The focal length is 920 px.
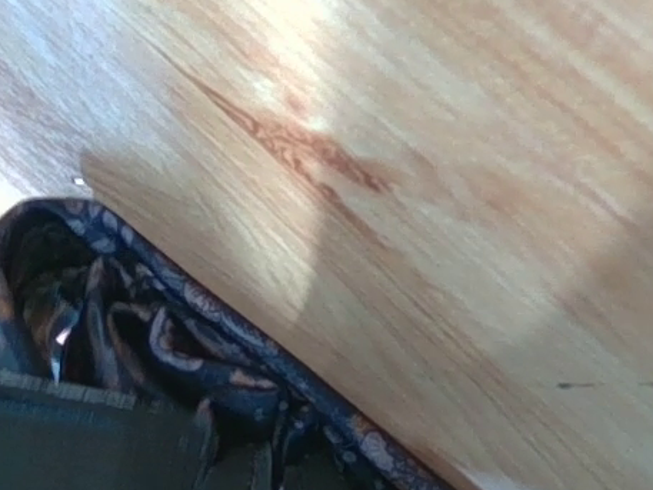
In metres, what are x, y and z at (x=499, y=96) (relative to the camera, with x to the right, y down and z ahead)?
(0.012, -0.010, 0.064)

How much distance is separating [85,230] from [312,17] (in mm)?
85

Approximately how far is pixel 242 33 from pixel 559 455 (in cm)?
5.3

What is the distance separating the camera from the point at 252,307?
0.428 feet

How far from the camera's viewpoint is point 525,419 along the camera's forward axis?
96 millimetres

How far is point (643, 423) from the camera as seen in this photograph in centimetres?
8.0

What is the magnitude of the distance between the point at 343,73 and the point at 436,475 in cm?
7.0

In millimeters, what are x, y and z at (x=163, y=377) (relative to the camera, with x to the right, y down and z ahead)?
(-24, 20, 136)

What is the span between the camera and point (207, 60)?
89mm

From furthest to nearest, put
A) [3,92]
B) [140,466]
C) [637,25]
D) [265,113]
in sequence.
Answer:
[3,92] > [140,466] > [265,113] > [637,25]

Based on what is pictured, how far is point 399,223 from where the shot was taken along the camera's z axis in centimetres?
8.5

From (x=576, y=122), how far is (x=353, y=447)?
79 mm

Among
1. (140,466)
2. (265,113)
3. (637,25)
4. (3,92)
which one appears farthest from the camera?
(3,92)

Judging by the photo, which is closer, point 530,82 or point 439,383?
point 530,82

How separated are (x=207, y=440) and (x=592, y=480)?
55 millimetres

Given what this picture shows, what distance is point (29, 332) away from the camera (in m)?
0.141

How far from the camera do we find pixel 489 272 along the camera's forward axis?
0.080 m

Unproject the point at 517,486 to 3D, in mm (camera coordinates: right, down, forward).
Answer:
(23, 29, 110)

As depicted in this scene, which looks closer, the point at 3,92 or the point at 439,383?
the point at 439,383

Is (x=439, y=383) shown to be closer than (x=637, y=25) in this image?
No

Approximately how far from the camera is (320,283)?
10.8 centimetres

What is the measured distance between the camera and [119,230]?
0.144m
